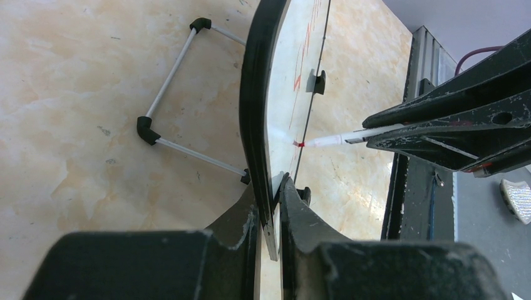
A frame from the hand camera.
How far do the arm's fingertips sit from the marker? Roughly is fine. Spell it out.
four inches
